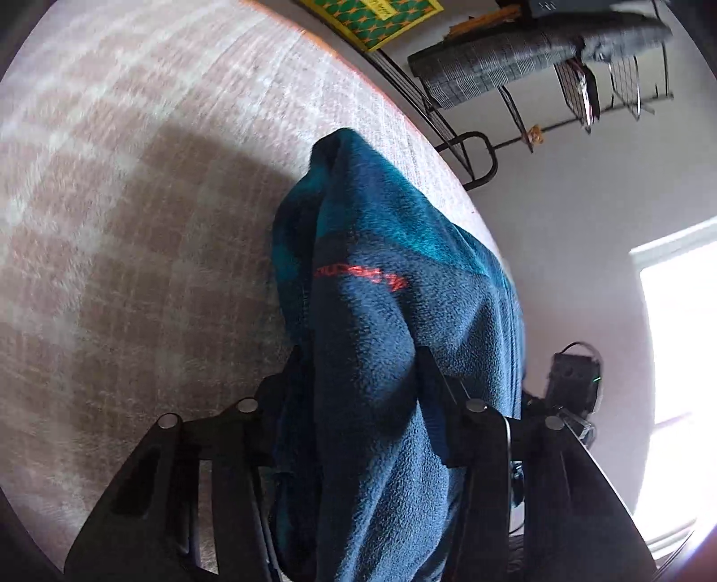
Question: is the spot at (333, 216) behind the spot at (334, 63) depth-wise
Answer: nope

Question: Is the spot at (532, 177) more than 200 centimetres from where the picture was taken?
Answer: nope

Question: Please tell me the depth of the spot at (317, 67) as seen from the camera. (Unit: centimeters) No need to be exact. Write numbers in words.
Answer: twenty-four centimetres

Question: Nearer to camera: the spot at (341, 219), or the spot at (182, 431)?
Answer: the spot at (182, 431)

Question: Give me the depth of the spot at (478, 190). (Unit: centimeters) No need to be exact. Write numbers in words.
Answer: one hundred forty-four centimetres

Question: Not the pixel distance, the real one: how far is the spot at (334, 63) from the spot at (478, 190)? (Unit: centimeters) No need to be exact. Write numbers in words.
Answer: one hundred forty centimetres

